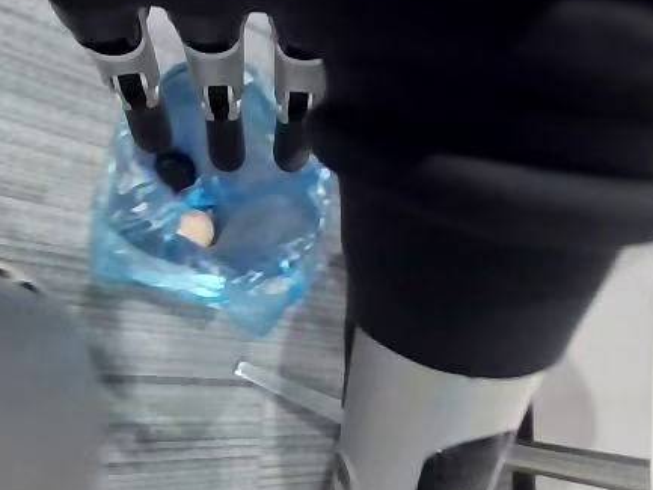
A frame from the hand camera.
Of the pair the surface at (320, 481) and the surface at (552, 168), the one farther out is the surface at (320, 481).
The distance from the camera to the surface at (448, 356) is 64 millimetres.
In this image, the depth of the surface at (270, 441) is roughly 666 millimetres.
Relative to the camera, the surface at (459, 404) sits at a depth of 70 millimetres.
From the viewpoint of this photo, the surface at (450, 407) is 71 millimetres away.
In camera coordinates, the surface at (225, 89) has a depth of 153 millimetres.
